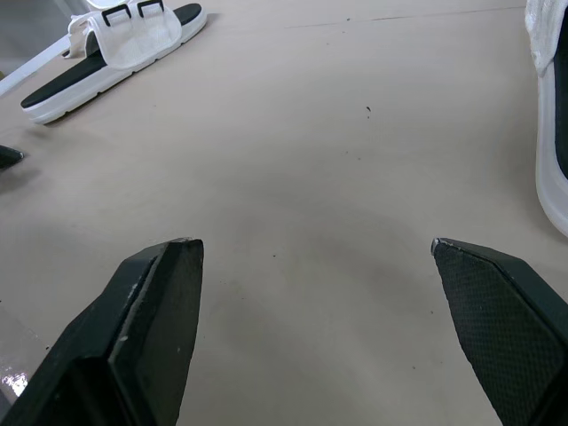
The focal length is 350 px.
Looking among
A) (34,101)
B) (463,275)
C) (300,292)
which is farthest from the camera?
(34,101)

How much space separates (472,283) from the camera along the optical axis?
8.1 cm

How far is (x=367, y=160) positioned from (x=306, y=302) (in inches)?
3.24

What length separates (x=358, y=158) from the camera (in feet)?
0.59

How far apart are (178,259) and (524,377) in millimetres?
73

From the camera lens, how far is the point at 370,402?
0.10 meters

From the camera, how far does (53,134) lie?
333 millimetres

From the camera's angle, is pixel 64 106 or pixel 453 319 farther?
pixel 64 106

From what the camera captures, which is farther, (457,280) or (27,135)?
(27,135)

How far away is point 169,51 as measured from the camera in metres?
0.39

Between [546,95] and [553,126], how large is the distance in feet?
0.07

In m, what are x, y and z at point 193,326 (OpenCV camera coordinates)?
(-0.024, 0.028, 0.089)

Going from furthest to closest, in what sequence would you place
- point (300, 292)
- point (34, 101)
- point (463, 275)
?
point (34, 101) → point (300, 292) → point (463, 275)

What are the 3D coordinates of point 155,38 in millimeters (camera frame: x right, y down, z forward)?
(-141, -192, 374)

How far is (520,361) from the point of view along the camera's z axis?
0.06 metres

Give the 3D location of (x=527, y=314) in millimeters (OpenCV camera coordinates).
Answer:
(43, 18, 62)

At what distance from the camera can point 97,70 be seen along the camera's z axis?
1.158ft

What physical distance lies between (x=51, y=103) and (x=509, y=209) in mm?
393

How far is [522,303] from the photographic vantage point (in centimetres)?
6.3

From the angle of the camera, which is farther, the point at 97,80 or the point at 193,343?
the point at 97,80

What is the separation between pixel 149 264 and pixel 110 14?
373 mm

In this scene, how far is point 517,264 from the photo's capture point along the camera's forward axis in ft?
0.24
